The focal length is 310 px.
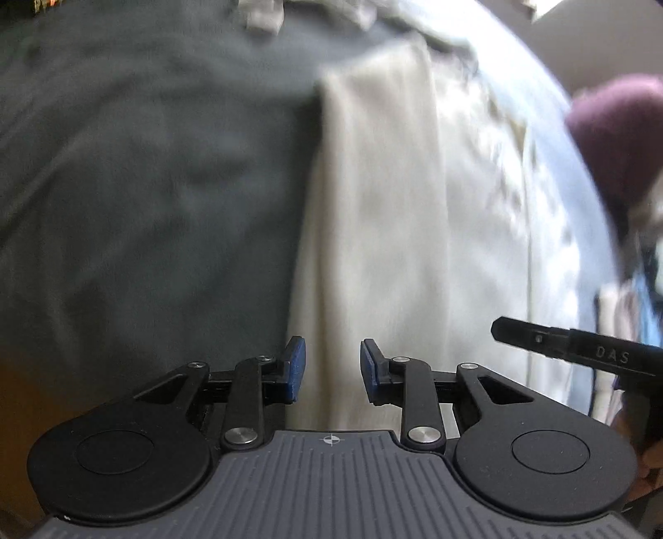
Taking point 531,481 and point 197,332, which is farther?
point 197,332

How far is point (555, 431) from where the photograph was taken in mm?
53

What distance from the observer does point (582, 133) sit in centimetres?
71.1

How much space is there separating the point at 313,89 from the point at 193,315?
23.9 centimetres

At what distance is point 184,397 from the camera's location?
0.237 ft

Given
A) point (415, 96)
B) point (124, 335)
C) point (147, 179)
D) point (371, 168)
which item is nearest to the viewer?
point (124, 335)

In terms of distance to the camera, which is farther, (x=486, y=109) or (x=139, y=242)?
(x=486, y=109)

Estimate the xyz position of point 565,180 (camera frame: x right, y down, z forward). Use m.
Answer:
(0.535, -0.213, 0.547)

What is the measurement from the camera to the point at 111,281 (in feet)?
0.523

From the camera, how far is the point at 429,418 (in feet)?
0.221

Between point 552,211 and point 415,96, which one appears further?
point 552,211

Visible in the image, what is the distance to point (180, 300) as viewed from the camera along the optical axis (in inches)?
6.98

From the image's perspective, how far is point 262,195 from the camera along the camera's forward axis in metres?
0.219

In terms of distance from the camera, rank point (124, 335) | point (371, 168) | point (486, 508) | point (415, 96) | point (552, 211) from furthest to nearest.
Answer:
1. point (552, 211)
2. point (415, 96)
3. point (371, 168)
4. point (124, 335)
5. point (486, 508)

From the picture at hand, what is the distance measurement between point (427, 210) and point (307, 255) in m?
0.129

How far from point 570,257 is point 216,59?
0.541 m

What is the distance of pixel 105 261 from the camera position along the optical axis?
16.0 centimetres

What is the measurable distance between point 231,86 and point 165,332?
21.4 cm

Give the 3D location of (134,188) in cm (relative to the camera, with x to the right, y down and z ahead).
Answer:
(-14.0, -5.9, 17.8)

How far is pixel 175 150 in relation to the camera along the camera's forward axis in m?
0.197

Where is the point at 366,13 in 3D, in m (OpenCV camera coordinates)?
(0.053, -0.425, 0.375)

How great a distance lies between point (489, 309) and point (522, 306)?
6.7 cm

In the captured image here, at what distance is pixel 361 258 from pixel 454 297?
0.107 metres
